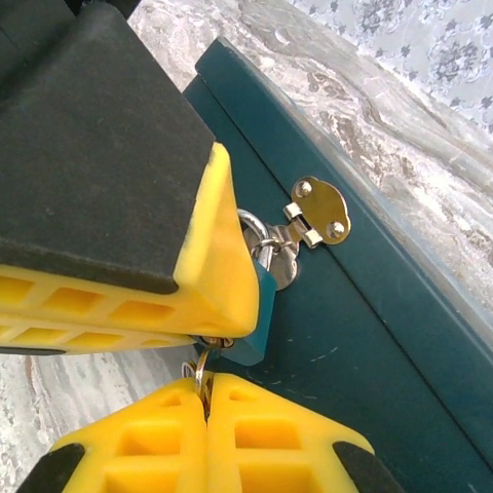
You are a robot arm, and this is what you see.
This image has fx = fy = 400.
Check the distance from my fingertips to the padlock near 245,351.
14 mm
